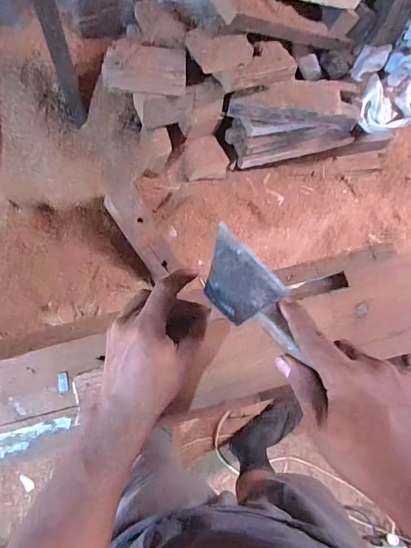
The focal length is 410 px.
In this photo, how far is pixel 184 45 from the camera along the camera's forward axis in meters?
0.962

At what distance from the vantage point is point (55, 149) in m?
1.073

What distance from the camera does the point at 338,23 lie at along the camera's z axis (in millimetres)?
1156

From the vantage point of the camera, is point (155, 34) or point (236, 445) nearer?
point (155, 34)

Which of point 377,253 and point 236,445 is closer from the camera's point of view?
point 377,253

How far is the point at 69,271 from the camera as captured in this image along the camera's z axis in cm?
104.5

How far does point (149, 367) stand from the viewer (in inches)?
13.95

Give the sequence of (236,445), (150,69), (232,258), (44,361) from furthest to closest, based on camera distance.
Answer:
(236,445)
(150,69)
(44,361)
(232,258)

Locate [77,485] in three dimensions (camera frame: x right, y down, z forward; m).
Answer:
(-0.109, 0.181, 0.332)

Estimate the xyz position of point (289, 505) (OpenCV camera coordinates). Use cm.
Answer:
(12.6, 35.2, 61.1)

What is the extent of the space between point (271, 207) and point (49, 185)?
2.256ft

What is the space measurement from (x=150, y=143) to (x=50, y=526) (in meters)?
0.910

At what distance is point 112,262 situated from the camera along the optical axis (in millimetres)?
1093

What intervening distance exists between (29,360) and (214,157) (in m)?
0.871

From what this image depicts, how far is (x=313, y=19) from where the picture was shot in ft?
3.616

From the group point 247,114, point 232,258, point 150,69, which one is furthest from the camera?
point 247,114

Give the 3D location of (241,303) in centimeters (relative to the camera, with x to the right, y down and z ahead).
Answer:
(3.1, 2.7, 35.9)

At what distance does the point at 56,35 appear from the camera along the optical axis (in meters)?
0.852

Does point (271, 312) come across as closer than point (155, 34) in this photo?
Yes

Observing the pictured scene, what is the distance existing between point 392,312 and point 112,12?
0.945 m

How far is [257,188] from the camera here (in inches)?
52.25

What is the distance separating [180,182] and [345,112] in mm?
485

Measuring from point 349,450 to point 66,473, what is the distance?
0.231 metres
